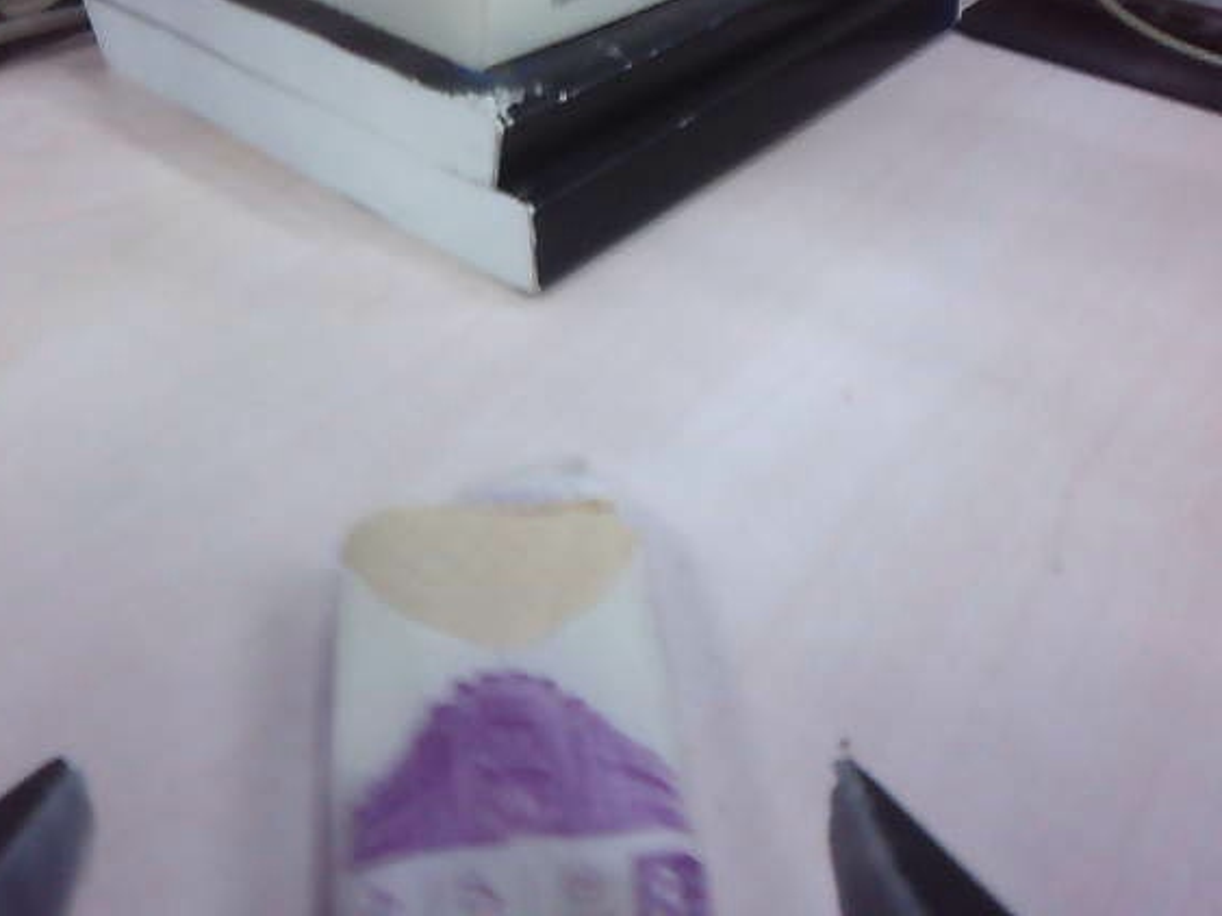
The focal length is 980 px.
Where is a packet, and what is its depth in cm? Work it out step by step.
Pixel: (513, 734)
Opposite edges: (331, 704), (673, 704)
Apparent size = 673 - 331 = 342 px
True size: about 5.2 cm
Distance = focal length * true size / apparent size = 980 * 5.2 / 342 = 14.9 cm
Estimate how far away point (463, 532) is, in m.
0.172
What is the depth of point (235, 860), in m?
0.153
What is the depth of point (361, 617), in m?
0.158
